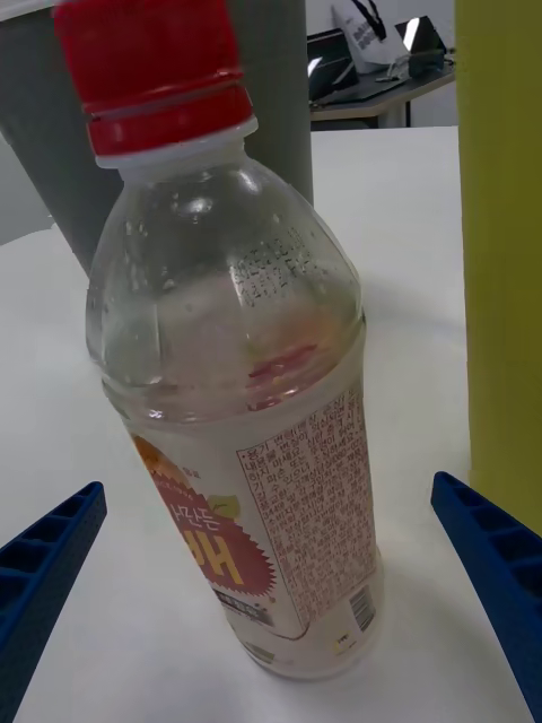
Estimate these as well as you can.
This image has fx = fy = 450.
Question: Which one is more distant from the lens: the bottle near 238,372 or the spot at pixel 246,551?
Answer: spot at pixel 246,551

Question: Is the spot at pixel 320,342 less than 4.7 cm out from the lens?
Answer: nope

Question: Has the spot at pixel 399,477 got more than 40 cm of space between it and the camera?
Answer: nope

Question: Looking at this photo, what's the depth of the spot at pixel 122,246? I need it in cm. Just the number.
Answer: 8.8

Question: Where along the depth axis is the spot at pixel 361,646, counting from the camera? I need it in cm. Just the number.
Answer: 16.4

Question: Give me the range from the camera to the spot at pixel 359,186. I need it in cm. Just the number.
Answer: 63.3

